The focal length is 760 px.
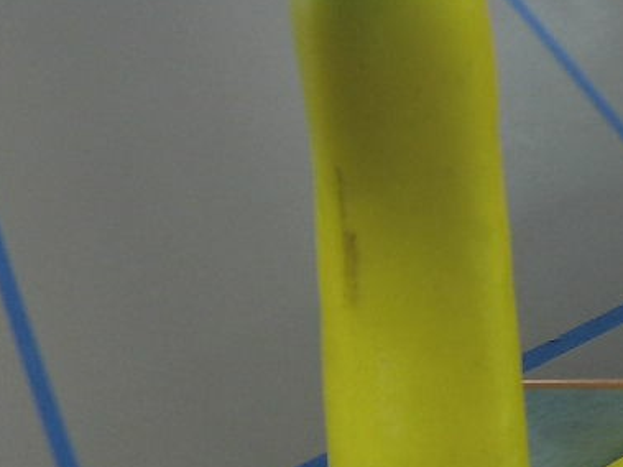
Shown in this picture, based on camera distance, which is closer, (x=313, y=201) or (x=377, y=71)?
(x=377, y=71)

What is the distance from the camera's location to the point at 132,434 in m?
0.412

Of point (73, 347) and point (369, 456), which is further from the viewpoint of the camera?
point (73, 347)

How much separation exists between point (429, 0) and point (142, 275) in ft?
1.217

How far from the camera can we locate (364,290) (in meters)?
0.120

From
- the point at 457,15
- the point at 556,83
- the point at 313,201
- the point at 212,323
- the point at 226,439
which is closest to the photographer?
the point at 457,15

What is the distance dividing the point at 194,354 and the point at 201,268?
5.3cm

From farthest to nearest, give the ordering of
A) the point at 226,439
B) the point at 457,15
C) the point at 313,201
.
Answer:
the point at 313,201, the point at 226,439, the point at 457,15

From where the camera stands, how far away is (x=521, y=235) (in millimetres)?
470

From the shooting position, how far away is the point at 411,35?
109mm

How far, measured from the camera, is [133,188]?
485 mm

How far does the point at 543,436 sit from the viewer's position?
355 millimetres

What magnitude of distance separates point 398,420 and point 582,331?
1.154ft

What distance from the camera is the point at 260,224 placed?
473 millimetres

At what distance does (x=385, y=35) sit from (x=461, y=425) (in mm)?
61

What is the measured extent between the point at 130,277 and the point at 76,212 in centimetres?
5.7

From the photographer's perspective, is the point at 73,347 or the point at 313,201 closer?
the point at 73,347

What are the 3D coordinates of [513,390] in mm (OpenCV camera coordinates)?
(33, 26, 124)

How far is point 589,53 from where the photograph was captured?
0.545 meters

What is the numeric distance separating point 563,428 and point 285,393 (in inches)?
5.84

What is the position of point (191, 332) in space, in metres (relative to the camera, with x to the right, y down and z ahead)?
(-0.067, 0.056, 0.439)

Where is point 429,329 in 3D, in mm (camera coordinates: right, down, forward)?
(18, 15, 118)

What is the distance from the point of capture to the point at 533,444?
355 millimetres
